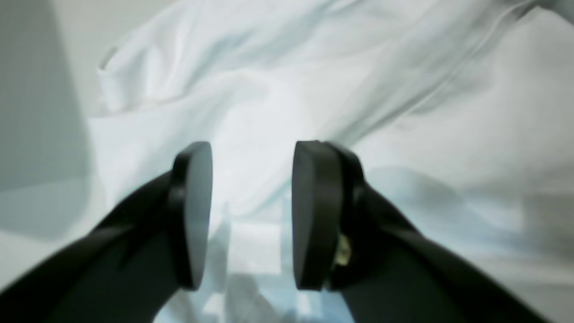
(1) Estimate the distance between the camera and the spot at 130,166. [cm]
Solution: 21.8cm.
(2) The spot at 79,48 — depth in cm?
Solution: 24.1cm.
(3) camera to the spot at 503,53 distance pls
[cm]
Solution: 16.9cm.
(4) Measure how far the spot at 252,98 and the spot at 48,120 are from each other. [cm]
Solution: 15.1cm.
